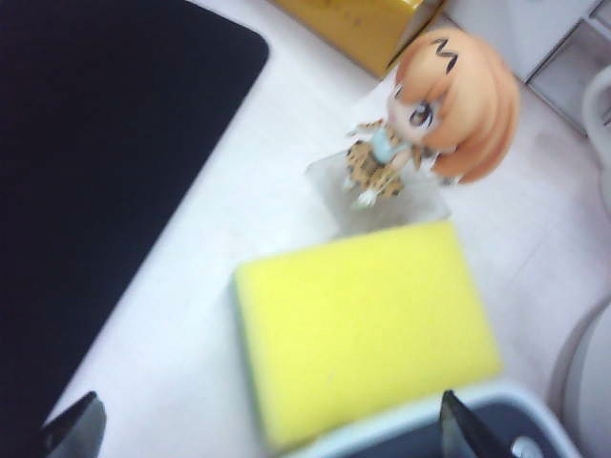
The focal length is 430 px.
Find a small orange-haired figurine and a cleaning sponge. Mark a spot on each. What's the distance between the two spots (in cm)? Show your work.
Small orange-haired figurine: pixel (439, 114), depth: about 16.5 cm
Cleaning sponge: pixel (368, 335), depth: about 17.3 cm
Offset across the image: about 8.9 cm
Depth offset = 17.3 - 16.5 = 0.8 cm
Distance = sqrt(offset across the image^2 + depth offset^2) = sqrt(8.9^2 + 0.8^2) = 8.9 cm
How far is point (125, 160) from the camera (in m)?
0.216
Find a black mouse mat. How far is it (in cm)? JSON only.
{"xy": [87, 181], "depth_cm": 20.7}
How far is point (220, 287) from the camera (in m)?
0.203
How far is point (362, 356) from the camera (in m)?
0.169
